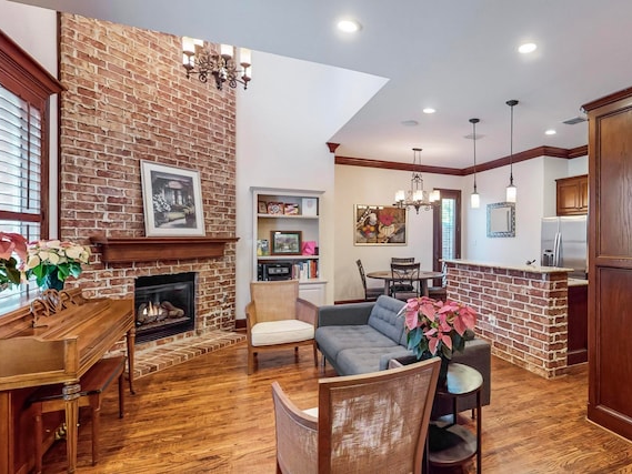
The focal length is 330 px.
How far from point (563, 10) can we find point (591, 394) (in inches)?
105

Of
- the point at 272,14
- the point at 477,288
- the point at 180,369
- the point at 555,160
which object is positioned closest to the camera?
the point at 272,14

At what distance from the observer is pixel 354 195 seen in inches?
252

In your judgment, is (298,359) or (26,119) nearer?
(26,119)

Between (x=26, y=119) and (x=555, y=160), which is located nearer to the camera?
(x=26, y=119)

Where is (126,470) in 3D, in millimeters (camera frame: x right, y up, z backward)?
(-1123, -1377, -1934)

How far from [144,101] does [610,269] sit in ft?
14.8

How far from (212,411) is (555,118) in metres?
4.99

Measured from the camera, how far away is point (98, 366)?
2.35 meters

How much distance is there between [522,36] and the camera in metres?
2.42

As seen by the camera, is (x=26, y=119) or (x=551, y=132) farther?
(x=551, y=132)

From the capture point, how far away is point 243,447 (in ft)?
7.12

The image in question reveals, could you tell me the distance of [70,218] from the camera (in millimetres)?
3119

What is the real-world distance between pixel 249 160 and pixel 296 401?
3351 millimetres

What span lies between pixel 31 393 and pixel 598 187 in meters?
3.96

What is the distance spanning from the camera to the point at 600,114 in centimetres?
240

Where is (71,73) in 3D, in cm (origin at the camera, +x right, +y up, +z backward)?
(-232, 155, -309)

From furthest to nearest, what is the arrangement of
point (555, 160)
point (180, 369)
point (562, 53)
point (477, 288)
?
point (555, 160) → point (477, 288) → point (180, 369) → point (562, 53)

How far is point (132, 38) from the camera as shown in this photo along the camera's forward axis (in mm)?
3580

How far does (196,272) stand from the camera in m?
4.20

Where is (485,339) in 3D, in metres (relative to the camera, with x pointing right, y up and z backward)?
(2.00, -1.21, -3.99)

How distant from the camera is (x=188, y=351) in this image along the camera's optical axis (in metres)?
3.71

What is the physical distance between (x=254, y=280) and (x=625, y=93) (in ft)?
13.3
